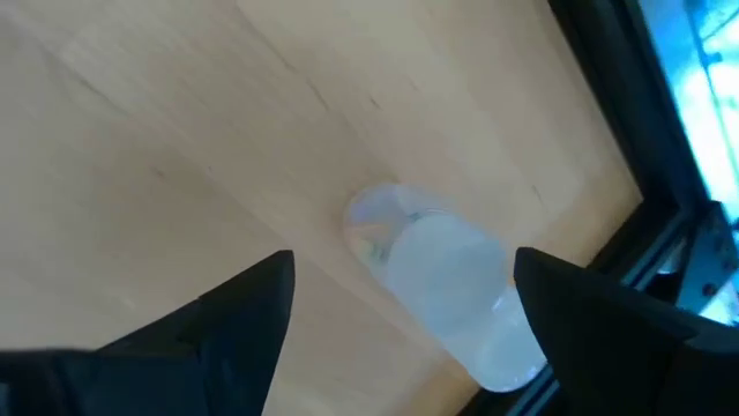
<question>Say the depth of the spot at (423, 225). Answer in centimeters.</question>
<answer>That's 10.9 cm.</answer>
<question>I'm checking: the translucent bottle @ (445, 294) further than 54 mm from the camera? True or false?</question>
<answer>True</answer>
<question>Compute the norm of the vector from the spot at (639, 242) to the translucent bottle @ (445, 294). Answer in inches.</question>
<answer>Estimated: 6.6 in.</answer>
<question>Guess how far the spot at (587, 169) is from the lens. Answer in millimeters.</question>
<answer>Its depth is about 194 mm.</answer>
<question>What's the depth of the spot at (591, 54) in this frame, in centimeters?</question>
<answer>Approximately 16.7 cm.</answer>
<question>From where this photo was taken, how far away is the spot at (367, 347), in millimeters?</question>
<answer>I'd say 174 mm.</answer>
